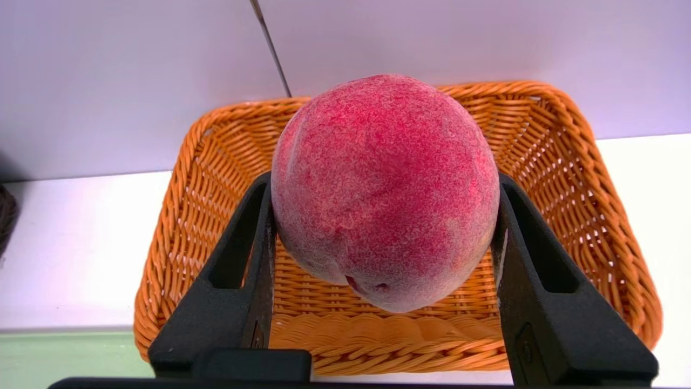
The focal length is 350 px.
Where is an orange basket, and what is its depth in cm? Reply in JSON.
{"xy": [363, 341], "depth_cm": 19.7}
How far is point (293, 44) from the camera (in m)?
0.248
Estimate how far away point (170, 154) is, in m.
0.356
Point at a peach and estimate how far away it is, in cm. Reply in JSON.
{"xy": [385, 176], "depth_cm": 8.7}
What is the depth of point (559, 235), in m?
0.241
